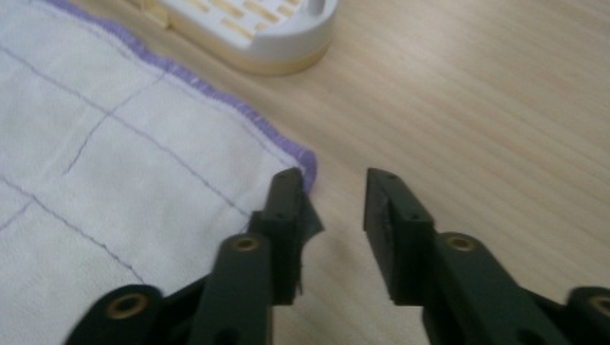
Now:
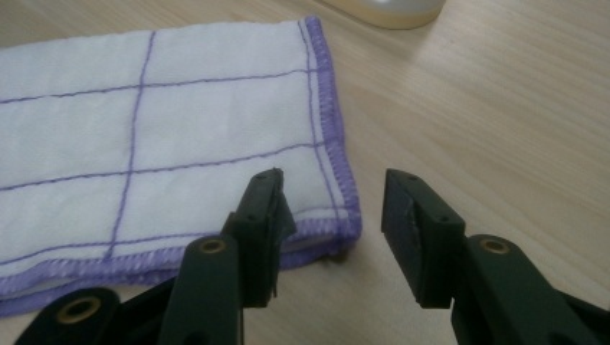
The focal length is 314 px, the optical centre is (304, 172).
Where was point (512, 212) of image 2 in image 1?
[356, 311]
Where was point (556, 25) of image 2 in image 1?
[449, 74]
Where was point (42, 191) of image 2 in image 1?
out of view
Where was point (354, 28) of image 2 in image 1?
[220, 72]
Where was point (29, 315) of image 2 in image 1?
out of view
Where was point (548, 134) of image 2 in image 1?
hidden
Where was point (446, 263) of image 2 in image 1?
on the gripper
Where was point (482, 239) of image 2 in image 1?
on the gripper
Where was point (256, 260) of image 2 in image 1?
on the gripper
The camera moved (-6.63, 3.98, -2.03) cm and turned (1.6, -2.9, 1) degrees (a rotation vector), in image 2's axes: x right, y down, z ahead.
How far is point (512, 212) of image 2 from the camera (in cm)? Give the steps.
Match in image 1: (356, 311)
Lens distortion: small
Corrected for the turn = (356, 311) rotated by (-1.6, 2.9, -1) degrees = (376, 322)
Parallax in x = 376 - 512 = -136 px
Pixels from centre = 376 - 304 = 72 px
Depth = (focal length · move right - pixels from centre · move ahead) / parallax = (314 · (-6.63) - 72 · (-2.03)) / (-136) = (-2081.82 - (-146.16)) / (-136) = -1935.66 / (-136) = 14.2 cm
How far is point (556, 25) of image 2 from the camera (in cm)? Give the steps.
Match in image 1: (449, 74)
Lens distortion: small
Corrected for the turn = (449, 74) rotated by (-1.6, 2.9, -1) degrees = (466, 79)
Parallax in x = 466 - 556 = -90 px
Pixels from centre = 466 - 304 = 162 px
Depth = (focal length · move right - pixels from centre · move ahead) / parallax = (314 · (-6.63) - 162 · (-2.03)) / (-90) = (-2081.82 - (-328.86)) / (-90) = -1752.96 / (-90) = 19.5 cm
